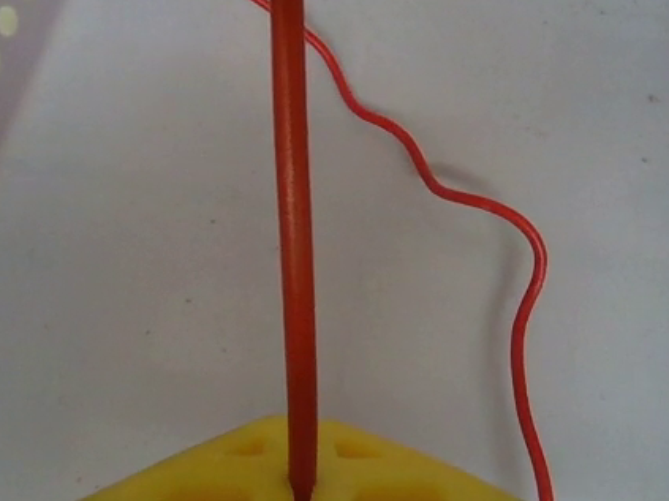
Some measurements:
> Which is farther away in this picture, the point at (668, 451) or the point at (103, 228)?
My answer is the point at (103, 228).
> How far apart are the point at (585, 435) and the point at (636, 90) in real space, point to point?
Roughly 95 mm.
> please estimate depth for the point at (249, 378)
About 158 mm from the camera.
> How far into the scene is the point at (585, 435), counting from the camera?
The point at (585, 435) sits about 151 mm away.
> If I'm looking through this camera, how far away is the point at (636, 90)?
178 mm.
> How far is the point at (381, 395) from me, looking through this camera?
I'd estimate 155 mm.
